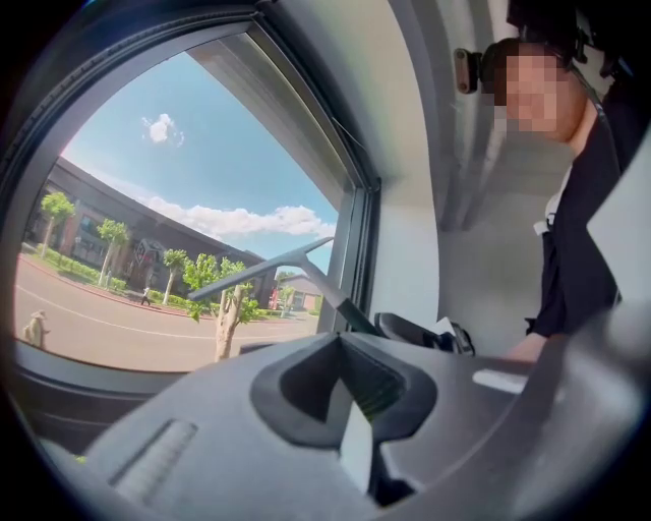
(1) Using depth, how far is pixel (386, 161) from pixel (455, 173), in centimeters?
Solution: roughly 56.0 cm
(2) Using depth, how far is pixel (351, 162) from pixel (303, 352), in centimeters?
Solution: roughly 61.3 cm
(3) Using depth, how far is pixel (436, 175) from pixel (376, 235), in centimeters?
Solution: roughly 68.5 cm
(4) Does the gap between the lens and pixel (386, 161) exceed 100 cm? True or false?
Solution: false
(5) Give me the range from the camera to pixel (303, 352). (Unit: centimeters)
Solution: roughly 7.5 cm
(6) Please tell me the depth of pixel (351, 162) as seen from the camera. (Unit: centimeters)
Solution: roughly 52.1 cm
